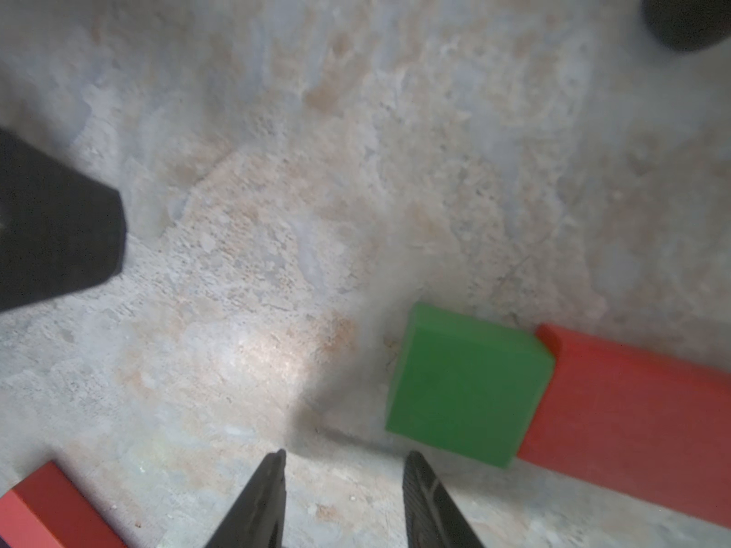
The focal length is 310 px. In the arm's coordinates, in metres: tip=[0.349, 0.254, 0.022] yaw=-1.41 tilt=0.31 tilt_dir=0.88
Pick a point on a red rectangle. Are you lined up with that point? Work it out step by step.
Red rectangle: pixel (656, 427)
Spot straight below the gripper: (350, 444)
Offset right in the image ≈ 0.071 m
Offset up in the image ≈ 0.029 m
Image right, in the arm's axes = (cos(yaw), sin(yaw)) = (cos(-1.41), sin(-1.41)) = (0.160, -0.987)
Image up, in the arm's axes = (-sin(yaw), cos(yaw)) = (0.987, 0.160)
Move = offset right × image right + offset up × image up = 0.071 × (0.160, -0.987) + 0.029 × (0.987, 0.160) = (0.040, -0.065) m
New position = tip + move = (0.349, 0.254) + (0.040, -0.065) = (0.389, 0.189) m
Length of the move = √(0.040² + (-0.065)²) = 0.076 m
Lined up (within 0.02 m)? 0.076 ≥ 0.02, so no
